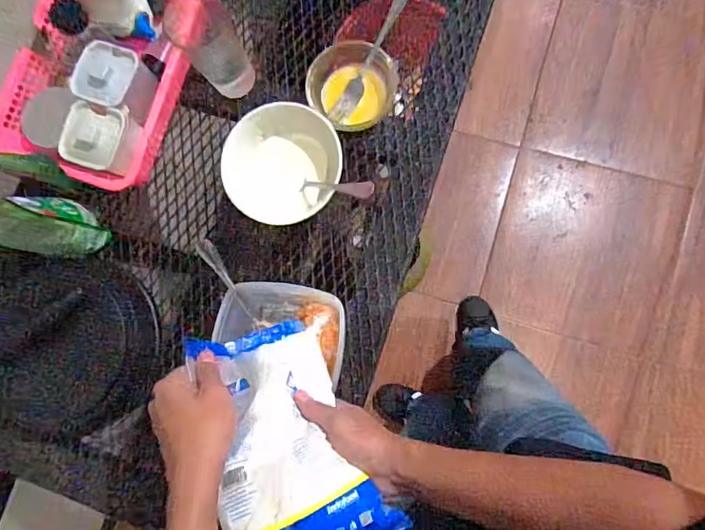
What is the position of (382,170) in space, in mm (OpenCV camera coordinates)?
(42, -131, 656)

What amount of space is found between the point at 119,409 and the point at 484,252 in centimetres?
103.9

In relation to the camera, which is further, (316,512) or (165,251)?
(165,251)

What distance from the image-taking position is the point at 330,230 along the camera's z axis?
2.151ft

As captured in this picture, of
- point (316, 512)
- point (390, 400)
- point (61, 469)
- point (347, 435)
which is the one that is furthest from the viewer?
point (390, 400)

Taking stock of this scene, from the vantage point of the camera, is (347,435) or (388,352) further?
(388,352)

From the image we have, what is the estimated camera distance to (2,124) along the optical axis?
2.149 ft

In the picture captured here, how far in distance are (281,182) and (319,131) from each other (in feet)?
0.28

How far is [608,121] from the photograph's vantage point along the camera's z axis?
136.8 centimetres

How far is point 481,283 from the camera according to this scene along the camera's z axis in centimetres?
137.5

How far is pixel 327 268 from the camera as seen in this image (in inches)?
25.84

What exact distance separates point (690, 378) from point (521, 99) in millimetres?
909

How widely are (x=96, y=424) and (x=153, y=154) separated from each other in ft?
1.27

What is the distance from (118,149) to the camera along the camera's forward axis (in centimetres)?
62.0

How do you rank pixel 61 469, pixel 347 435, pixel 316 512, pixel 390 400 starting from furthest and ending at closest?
pixel 390 400 → pixel 61 469 → pixel 347 435 → pixel 316 512

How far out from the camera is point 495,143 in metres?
1.40

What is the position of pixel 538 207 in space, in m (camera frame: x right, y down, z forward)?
(0.537, -0.166, 1.372)

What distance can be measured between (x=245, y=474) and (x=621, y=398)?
1.22 m

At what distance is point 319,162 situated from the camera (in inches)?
25.13

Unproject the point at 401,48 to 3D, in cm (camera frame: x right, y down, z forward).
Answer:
(6.8, -30.1, 66.4)

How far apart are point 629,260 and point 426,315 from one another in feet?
1.93

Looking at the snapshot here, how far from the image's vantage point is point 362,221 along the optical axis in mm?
644

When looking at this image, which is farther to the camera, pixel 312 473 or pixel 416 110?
pixel 416 110
